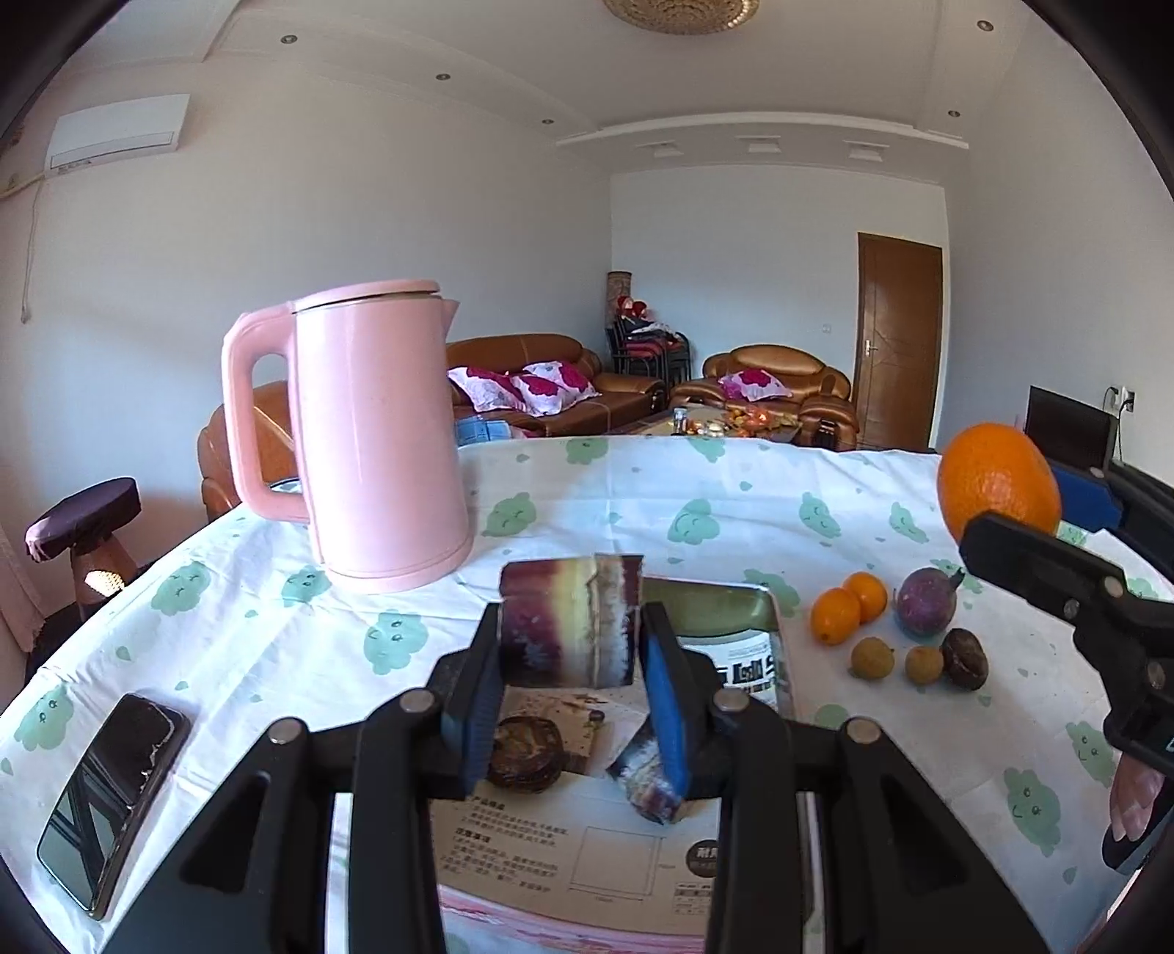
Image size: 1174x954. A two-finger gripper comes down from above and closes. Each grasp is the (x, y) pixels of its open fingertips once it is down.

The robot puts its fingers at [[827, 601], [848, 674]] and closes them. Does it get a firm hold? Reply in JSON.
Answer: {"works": false, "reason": "blocked"}

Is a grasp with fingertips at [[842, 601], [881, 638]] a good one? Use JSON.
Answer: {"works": false, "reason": "slips"}

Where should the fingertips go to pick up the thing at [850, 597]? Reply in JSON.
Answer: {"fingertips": [[795, 614], [869, 639]]}

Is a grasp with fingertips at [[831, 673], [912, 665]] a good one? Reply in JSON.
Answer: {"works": false, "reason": "blocked"}

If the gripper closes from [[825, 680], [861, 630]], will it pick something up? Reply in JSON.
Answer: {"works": false, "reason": "slips"}

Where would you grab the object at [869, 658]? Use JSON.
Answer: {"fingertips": [[844, 693], [891, 644]]}

